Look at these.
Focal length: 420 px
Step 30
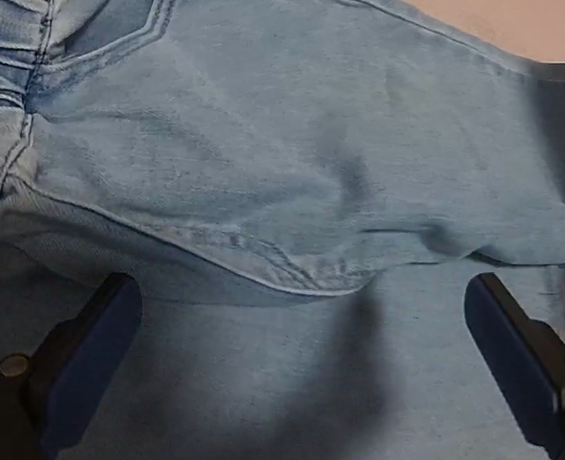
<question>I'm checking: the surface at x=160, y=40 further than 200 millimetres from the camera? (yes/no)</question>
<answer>No</answer>
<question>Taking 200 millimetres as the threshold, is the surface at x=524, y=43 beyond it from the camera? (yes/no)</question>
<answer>Yes</answer>
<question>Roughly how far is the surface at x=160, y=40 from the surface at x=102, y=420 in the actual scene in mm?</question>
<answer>Roughly 137 millimetres</answer>
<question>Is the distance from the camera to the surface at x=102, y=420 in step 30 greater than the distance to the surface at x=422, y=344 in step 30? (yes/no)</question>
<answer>No</answer>
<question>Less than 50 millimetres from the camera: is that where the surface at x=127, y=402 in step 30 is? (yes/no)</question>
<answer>No</answer>
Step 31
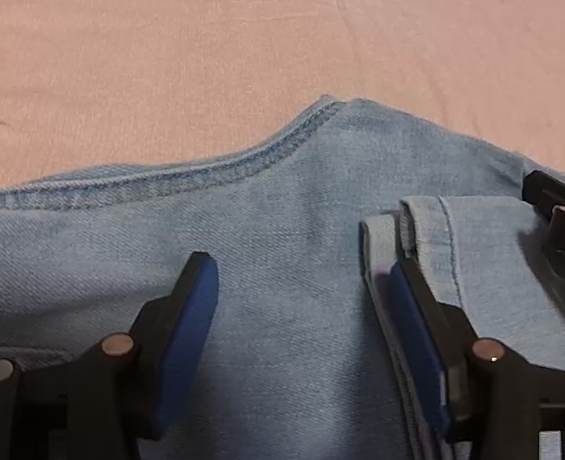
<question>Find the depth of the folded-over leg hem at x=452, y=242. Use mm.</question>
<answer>Roughly 129 millimetres</answer>
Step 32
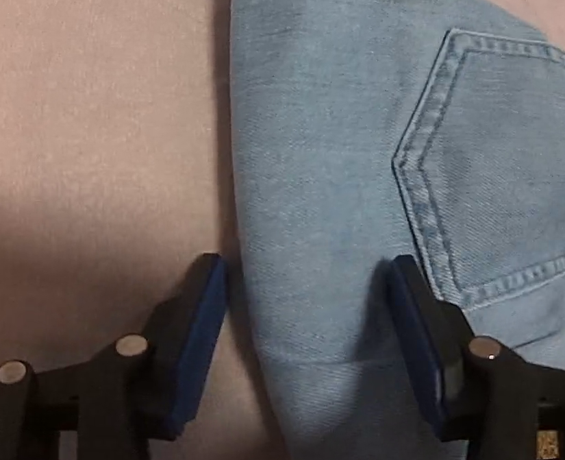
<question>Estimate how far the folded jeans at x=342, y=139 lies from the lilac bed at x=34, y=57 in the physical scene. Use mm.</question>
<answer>Roughly 102 millimetres</answer>
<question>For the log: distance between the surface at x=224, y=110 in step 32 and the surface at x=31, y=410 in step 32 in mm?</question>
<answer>Roughly 103 millimetres</answer>
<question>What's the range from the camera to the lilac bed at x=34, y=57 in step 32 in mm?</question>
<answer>Roughly 107 millimetres</answer>
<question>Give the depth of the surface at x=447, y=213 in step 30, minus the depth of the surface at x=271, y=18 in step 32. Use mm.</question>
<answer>44 millimetres</answer>
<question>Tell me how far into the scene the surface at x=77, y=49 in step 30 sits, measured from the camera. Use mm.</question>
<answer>Roughly 129 millimetres</answer>
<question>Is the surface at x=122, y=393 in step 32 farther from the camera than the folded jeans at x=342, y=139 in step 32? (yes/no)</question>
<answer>No</answer>
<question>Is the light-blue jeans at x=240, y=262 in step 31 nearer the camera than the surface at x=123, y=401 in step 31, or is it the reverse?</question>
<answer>The surface at x=123, y=401 in step 31</answer>
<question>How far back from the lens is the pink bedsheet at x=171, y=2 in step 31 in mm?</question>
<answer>Roughly 177 millimetres</answer>
